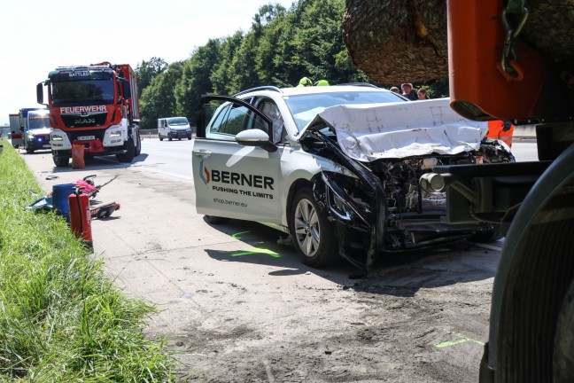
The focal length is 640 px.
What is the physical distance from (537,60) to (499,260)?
0.62 metres

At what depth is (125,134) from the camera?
23484 mm

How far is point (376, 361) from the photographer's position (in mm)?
3775

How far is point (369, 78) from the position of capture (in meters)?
2.86

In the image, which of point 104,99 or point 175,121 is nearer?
point 104,99

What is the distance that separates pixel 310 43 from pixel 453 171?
49.3 metres

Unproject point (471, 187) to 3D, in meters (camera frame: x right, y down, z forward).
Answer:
(0.62, -0.01, 2.16)

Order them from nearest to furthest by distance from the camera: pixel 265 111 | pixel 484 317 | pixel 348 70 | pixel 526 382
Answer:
1. pixel 526 382
2. pixel 484 317
3. pixel 265 111
4. pixel 348 70

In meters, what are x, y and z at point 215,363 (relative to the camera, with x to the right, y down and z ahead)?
(-0.43, 1.04, 3.85)

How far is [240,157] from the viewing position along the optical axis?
716cm

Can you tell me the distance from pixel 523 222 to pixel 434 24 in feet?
2.63

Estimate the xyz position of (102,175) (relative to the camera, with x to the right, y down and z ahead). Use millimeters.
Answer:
(-5522, -490, 19125)

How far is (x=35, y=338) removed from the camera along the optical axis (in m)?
3.79

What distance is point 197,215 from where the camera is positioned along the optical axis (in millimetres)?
9680

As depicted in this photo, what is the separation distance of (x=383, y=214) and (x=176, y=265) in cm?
234

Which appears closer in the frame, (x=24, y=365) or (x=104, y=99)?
(x=24, y=365)

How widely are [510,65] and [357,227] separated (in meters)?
3.54

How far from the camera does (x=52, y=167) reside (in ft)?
80.2

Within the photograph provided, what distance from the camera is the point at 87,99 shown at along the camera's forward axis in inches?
875

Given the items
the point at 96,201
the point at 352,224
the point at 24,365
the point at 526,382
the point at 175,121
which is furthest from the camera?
the point at 175,121

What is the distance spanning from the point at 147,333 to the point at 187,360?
0.61 m

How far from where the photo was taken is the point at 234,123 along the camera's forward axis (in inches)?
301

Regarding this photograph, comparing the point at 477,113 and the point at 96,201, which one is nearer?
the point at 477,113
